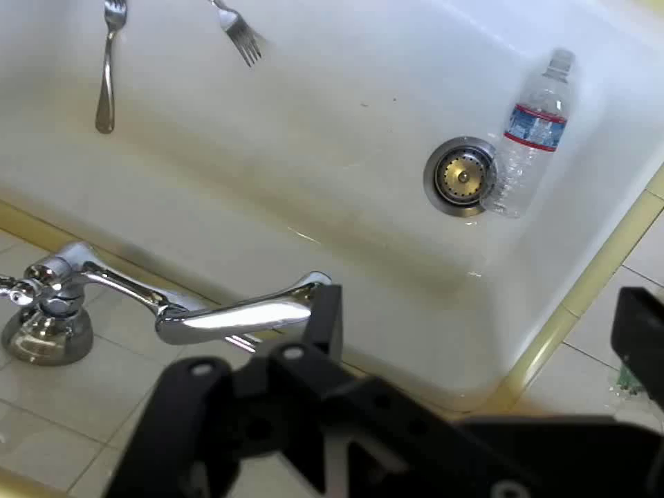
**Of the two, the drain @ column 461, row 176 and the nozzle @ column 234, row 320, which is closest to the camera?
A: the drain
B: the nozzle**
B

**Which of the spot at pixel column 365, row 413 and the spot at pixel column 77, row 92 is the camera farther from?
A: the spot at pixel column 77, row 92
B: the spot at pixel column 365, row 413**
A

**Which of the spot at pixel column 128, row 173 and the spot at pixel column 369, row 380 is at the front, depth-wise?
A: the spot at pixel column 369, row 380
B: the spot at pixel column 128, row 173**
A

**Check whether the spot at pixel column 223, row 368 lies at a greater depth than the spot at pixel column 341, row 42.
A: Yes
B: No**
B

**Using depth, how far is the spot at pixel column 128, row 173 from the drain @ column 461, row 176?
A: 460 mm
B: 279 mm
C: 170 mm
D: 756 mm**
A

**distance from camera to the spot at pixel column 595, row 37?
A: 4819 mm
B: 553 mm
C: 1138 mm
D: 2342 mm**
B

